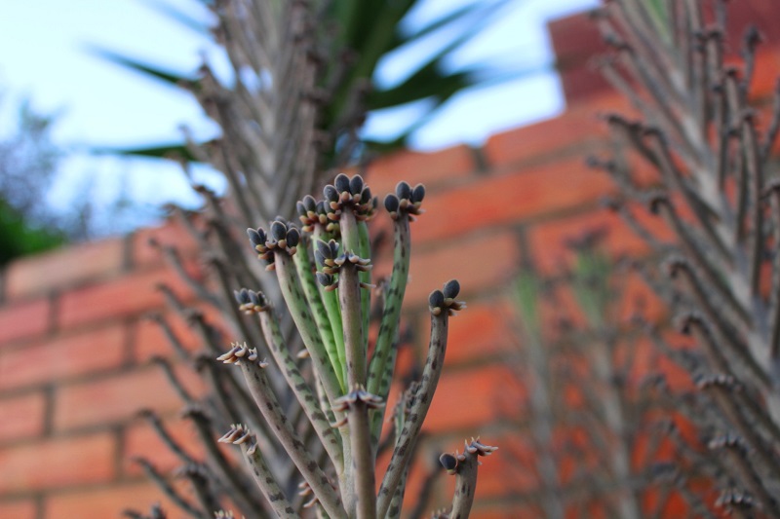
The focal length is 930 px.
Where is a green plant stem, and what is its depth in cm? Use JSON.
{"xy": [415, 412], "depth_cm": 29.3}
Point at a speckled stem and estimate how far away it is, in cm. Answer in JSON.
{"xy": [389, 322], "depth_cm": 30.6}
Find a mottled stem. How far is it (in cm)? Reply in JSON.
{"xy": [300, 388], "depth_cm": 29.8}
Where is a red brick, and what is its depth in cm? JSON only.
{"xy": [509, 200], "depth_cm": 95.3}
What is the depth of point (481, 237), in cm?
95.5
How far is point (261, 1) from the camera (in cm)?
62.5
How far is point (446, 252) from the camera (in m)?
0.967
